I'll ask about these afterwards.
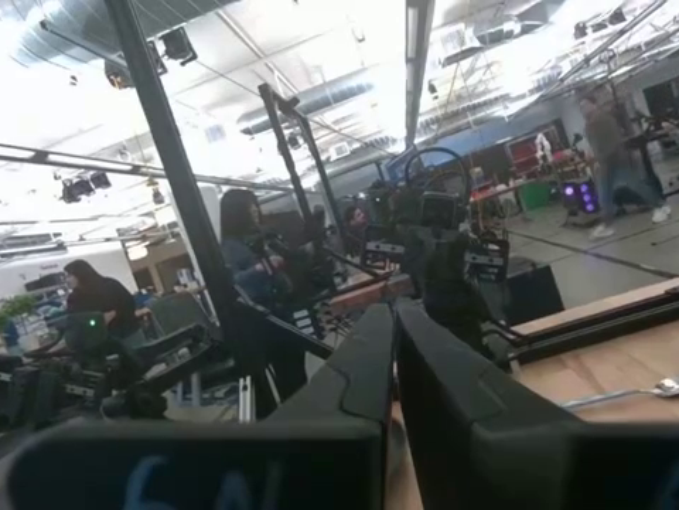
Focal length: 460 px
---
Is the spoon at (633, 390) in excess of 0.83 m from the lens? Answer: no
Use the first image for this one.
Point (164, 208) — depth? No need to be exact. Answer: 5.2 m
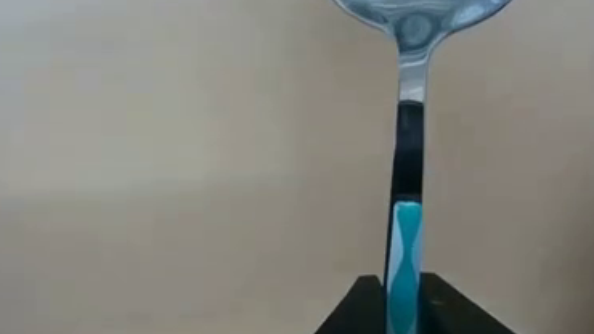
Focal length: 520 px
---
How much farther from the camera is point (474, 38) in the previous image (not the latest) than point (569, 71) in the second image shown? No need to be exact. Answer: 5.1 m
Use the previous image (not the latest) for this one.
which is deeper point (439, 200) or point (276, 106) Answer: point (276, 106)
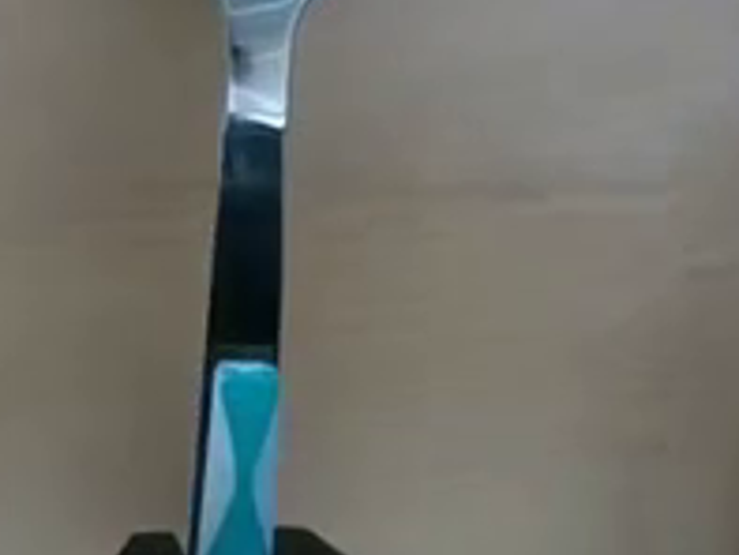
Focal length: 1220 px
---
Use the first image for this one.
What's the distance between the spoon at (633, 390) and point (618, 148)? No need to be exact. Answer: 5.6 m
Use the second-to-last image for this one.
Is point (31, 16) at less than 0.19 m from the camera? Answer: yes
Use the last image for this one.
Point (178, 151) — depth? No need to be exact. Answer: 0.1 m
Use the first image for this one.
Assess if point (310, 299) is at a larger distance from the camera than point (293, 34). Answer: no
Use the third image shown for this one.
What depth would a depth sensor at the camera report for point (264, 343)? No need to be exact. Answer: 0.1 m
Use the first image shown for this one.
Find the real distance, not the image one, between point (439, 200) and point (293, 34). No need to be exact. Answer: 4.2 m
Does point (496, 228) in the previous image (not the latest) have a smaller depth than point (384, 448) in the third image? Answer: no
